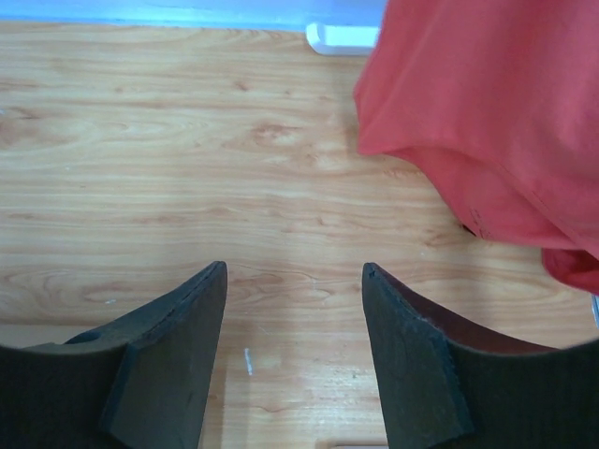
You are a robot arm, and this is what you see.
Q: How much is the distance from the spot at pixel (x=256, y=295) to the spot at pixel (x=315, y=32)?
Options: 32.3 cm | 65.5 cm
A: 32.3 cm
Q: Distance between the spot at pixel (x=179, y=272) and the spot at pixel (x=67, y=208) please
Options: 14.7 cm | 62.4 cm | 38.5 cm | 23.8 cm
A: 14.7 cm
Q: what is distance of the spot at pixel (x=256, y=295) to the camera
Options: 23.3 cm | 38.5 cm | 63.7 cm | 105.4 cm
A: 38.5 cm
Q: Let me know the depth of the spot at pixel (x=321, y=305).
Options: 148.4 cm | 291.3 cm | 75.6 cm | 38.5 cm
A: 38.5 cm
Q: What's the distance to the spot at pixel (x=67, y=208) from the camera position?
Options: 40.1 cm | 84.3 cm
A: 40.1 cm
Q: How far off is the spot at pixel (x=298, y=153) from the spot at pixel (x=359, y=205)?
Options: 1.8 cm | 3.1 cm | 9.5 cm | 5.4 cm
A: 9.5 cm
